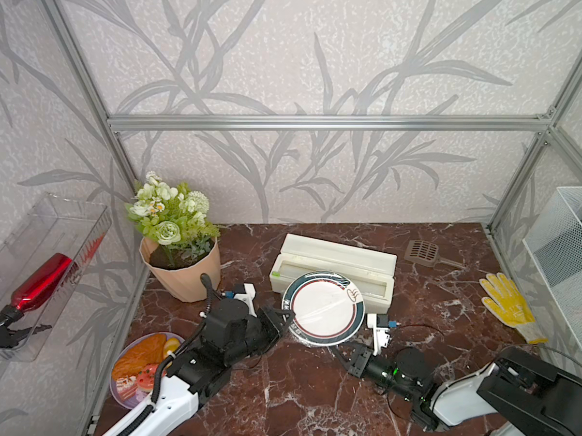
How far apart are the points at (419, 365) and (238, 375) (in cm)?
46.3
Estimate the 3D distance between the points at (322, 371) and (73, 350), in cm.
60.9
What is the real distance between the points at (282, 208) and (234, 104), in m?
0.381
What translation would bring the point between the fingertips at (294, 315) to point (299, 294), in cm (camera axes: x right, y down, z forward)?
1.1, -4.4, 3.4
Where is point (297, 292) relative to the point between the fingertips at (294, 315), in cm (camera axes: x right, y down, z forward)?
0.5, -4.8, 3.3
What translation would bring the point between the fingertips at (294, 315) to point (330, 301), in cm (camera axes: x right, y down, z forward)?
8.0, -2.9, 2.0
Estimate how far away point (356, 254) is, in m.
1.035
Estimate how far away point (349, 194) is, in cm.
118.2
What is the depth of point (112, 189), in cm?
103.1
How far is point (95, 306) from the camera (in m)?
0.949
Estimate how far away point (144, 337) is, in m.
0.941
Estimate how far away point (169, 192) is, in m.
0.859
